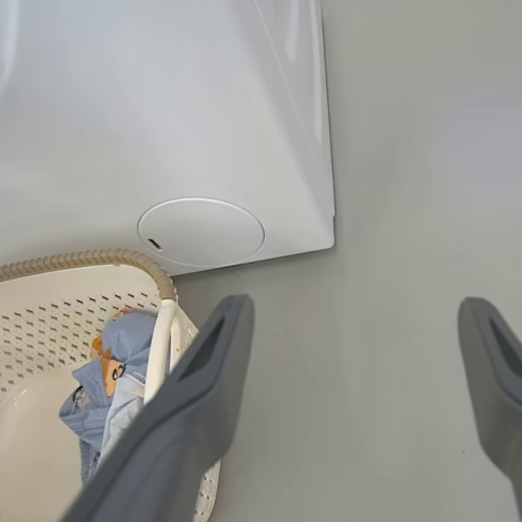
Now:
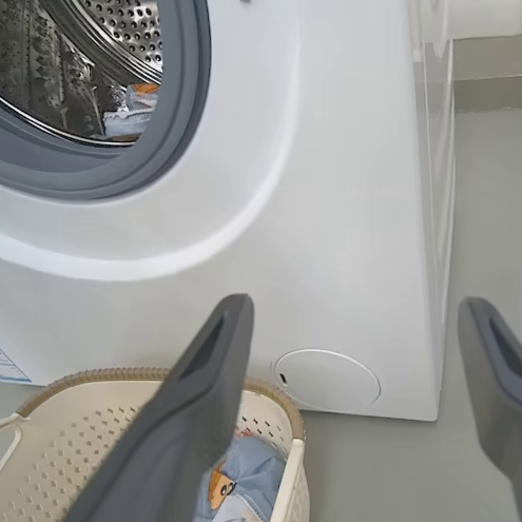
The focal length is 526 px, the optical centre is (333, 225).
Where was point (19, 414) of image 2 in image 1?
out of view
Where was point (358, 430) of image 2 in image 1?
[256, 275]
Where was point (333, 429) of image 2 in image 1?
[231, 281]
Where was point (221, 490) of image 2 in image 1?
[113, 375]
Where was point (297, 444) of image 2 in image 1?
[167, 304]
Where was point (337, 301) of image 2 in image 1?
[171, 139]
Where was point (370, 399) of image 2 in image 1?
[256, 240]
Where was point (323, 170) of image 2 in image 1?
out of view
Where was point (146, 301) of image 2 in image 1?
out of view
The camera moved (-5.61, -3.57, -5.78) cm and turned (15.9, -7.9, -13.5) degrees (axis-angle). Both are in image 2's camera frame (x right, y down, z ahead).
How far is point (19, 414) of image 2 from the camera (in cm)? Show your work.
Same point in image 1: out of view, so can't triangulate
Depth by eye ≈ 45.4 cm
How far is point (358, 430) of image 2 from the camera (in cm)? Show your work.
Same point in image 1: (256, 275)
Lens distortion: small
Corrected for the turn = (256, 275) rotated by (-15.9, 7.9, 13.5) degrees = (299, 415)
Shift in x = 299 - 358 = -59 px
Pixels from centre = 299 - 333 = -34 px
Depth = (focal length × move right - pixels from centre × move ahead) / shift = (526 × (-5.61) - (-34) × (-5.78)) / (-59) = (-2950.86 - 196.52) / (-59) = -3147.38 / (-59) = 53.3 cm
